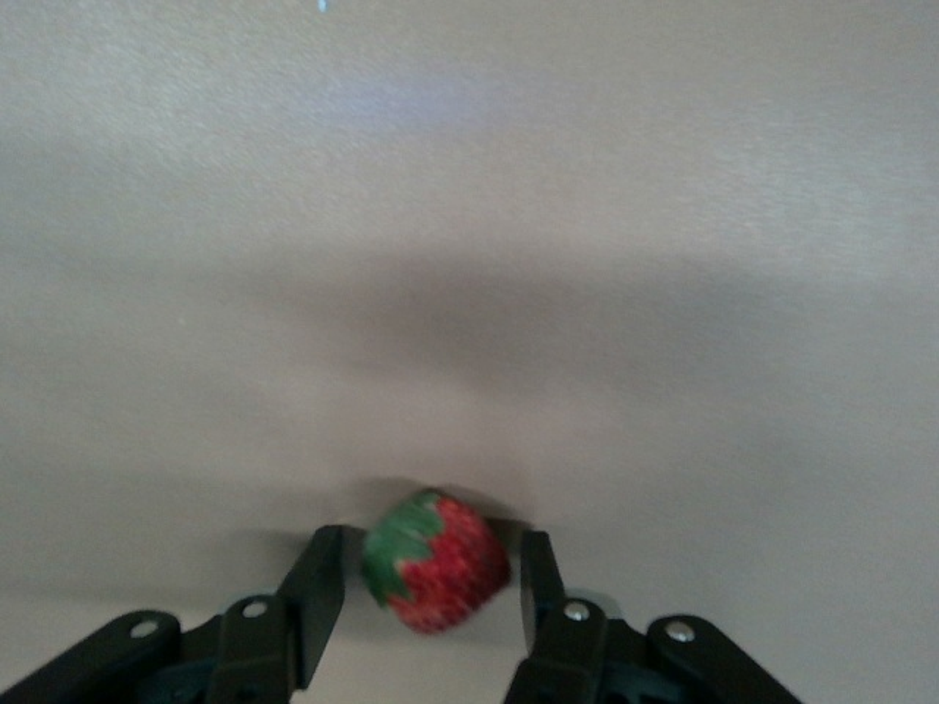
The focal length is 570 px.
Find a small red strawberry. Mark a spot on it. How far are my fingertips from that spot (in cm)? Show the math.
Where the fingertips would meet: pixel (435, 560), depth ≈ 16.4 cm
Small red strawberry: pixel (435, 563), depth ≈ 12.8 cm
Ahead = object depth - fingertip depth = 12.8 - 16.4 = -3.6 cm
Right of the fingertips ≈ 0.2 cm
Down from the fingertips ≈ -1.3 cm
Straight-line distance = √(ahead² + right² + down²) = √((-3.6)² + 0.2² + (-1.3)²) = 3.8 cm
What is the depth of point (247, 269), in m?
0.134
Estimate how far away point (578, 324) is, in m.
0.143
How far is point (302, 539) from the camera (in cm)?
15.3
